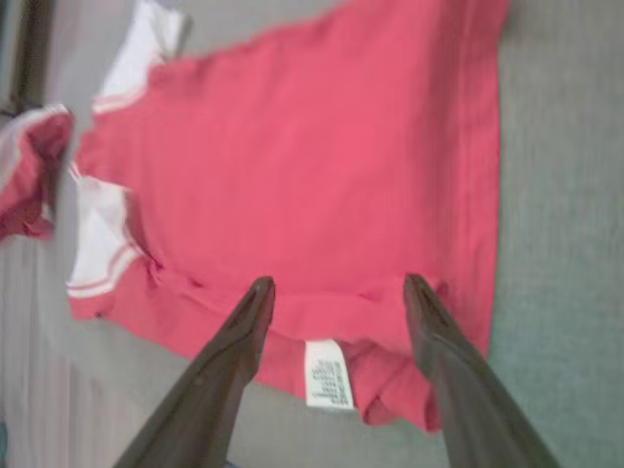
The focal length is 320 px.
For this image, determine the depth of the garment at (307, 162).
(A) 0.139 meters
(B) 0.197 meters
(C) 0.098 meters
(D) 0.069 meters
(B) 0.197 meters
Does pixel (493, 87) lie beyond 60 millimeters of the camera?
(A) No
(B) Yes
(B) Yes
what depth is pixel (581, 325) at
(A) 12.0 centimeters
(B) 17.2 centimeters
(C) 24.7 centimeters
(A) 12.0 centimeters
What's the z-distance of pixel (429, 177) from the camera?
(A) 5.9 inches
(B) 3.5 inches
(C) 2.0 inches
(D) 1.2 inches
(A) 5.9 inches
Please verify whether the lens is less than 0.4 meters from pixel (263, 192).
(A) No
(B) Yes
(B) Yes
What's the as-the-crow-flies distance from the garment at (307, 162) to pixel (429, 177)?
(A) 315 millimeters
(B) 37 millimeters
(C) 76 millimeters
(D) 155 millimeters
(C) 76 millimeters
